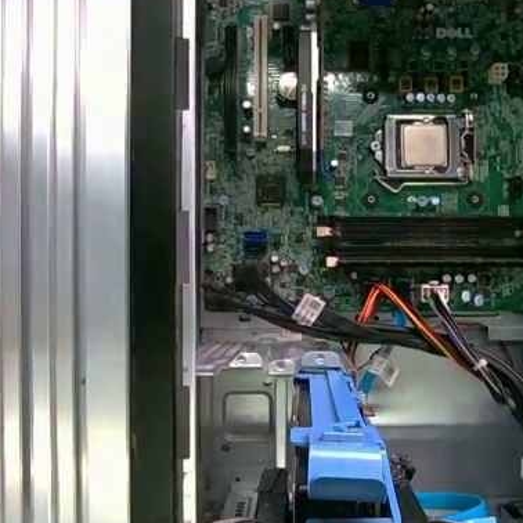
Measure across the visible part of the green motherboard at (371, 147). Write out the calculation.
Real size ≈ 19.9 cm
Edges: (370, 281), (373, 7)
Size in the image = √((373 - 370)² + (281 - 7)²) = 274 px
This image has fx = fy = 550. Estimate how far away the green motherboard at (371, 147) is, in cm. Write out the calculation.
Distance = focal length · real size / size in the image = 550 · 19.9 / 274 = 39.9 cm
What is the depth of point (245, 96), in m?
0.389
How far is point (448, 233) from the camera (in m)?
0.387
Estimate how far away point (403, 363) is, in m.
0.410
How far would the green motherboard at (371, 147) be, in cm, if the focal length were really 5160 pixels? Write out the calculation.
Distance = focal length · real size / size in the image = 5160 · 19.9 / 274 = 374.8 cm
